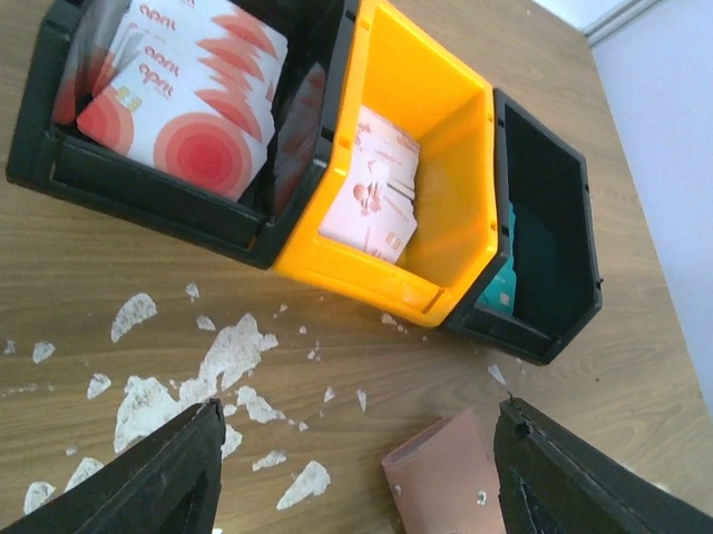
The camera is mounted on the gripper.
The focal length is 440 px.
Weighing point [124, 409] against point [421, 62] for camera distance, the nearer is point [124, 409].
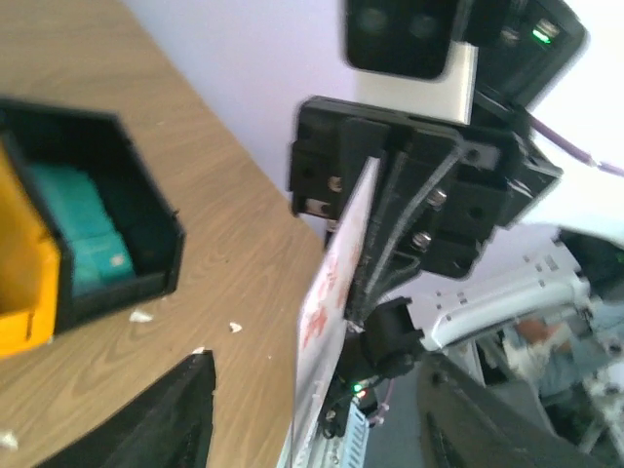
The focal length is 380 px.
Weighing point [28, 128] against point [134, 122] for camera distance, the nearer is point [28, 128].
